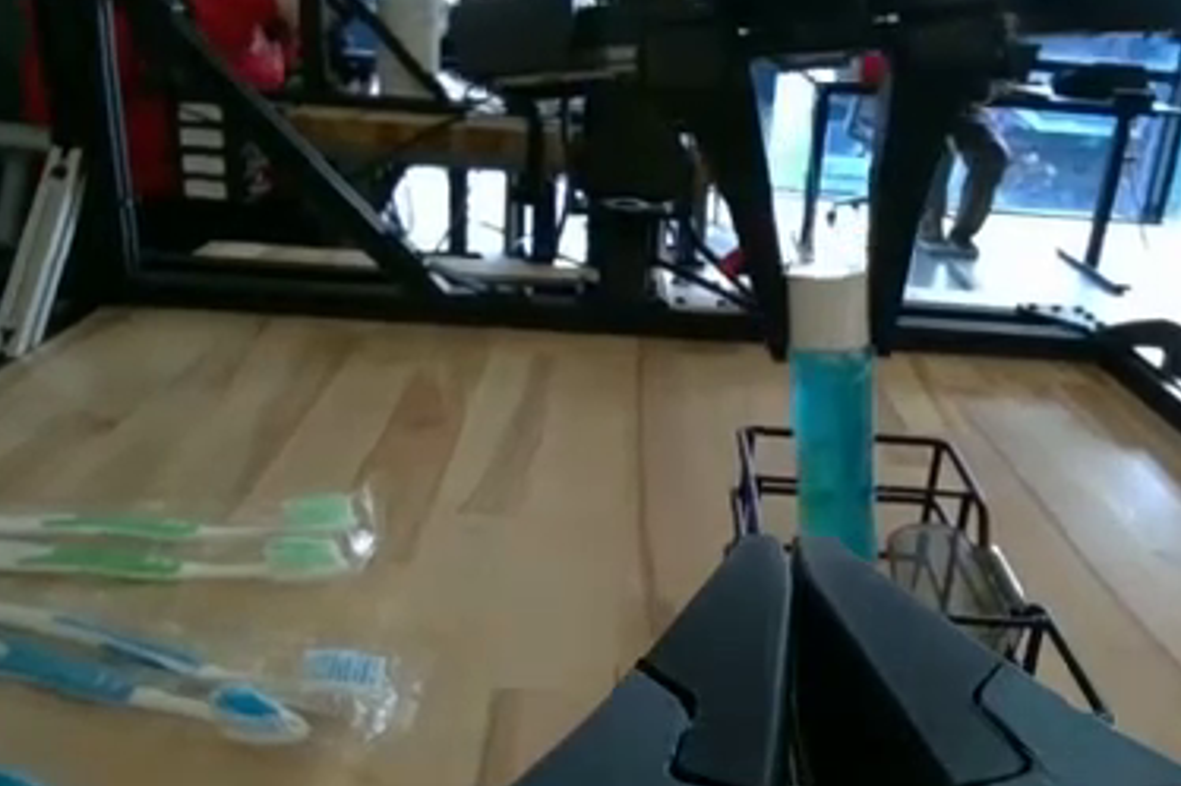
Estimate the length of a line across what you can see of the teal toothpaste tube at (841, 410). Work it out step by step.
True span: about 2.1 cm
Edge pixels: (791, 410), (873, 410)
Span in pixels = 873 - 791 = 82 px
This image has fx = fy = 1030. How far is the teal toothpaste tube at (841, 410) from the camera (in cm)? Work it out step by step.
Distance = focal length * true span / span in pixels = 1030 * 2.1 / 82 = 26.4 cm
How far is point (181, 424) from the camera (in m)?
0.543
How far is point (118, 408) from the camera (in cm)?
55.7
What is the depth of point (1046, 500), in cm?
54.9
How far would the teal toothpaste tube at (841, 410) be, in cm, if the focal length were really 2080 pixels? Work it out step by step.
Distance = focal length * true span / span in pixels = 2080 * 2.1 / 82 = 53.3 cm
